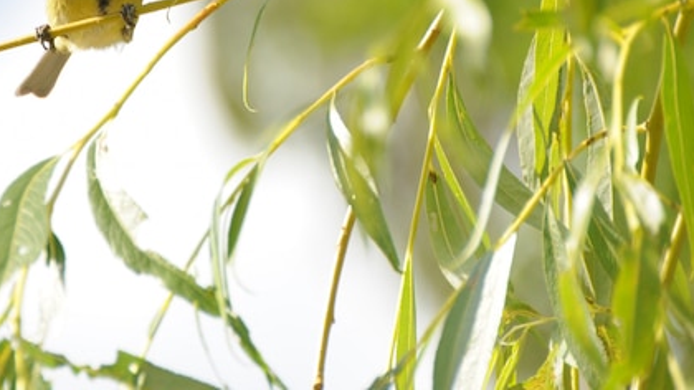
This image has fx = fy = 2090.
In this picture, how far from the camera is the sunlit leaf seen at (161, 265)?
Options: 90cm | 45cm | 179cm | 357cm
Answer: 90cm
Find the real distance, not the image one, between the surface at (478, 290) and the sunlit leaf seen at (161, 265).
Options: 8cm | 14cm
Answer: 14cm
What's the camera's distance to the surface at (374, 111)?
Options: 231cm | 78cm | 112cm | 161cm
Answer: 78cm
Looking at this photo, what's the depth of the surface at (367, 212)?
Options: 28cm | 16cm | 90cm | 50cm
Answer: 90cm
